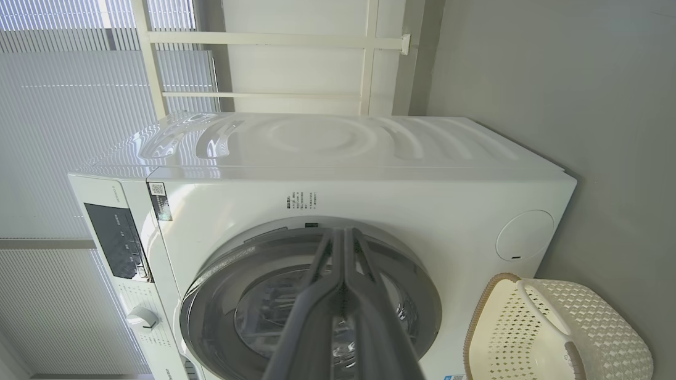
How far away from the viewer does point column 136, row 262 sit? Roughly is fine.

45 cm.

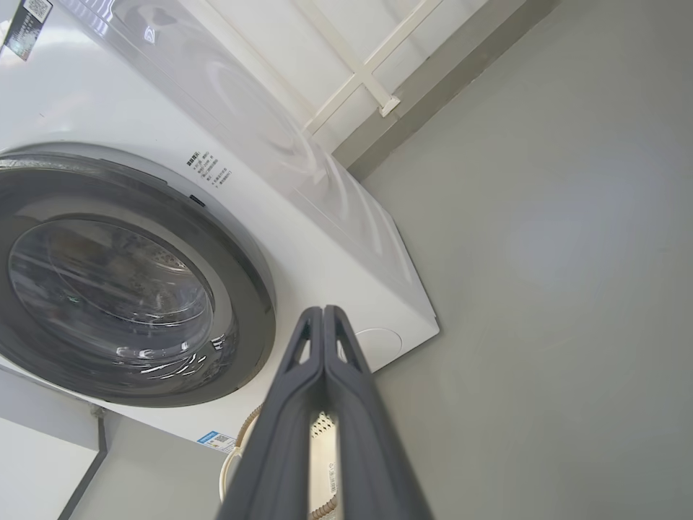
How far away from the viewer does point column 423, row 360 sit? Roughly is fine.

60 cm.

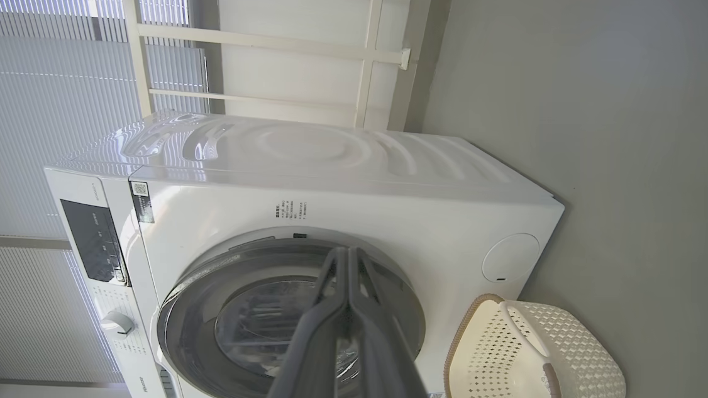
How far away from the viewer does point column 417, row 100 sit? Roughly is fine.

106 cm.

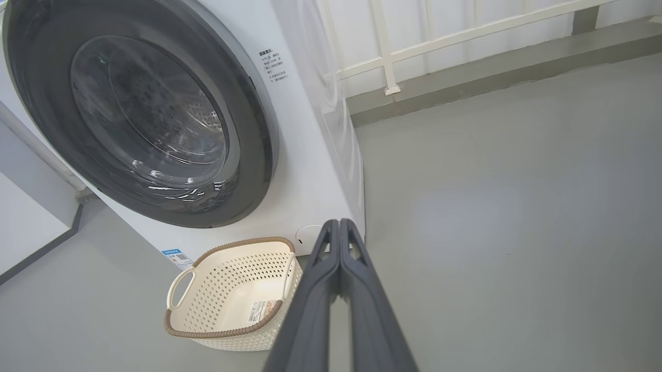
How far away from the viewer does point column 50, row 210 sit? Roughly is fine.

119 cm.

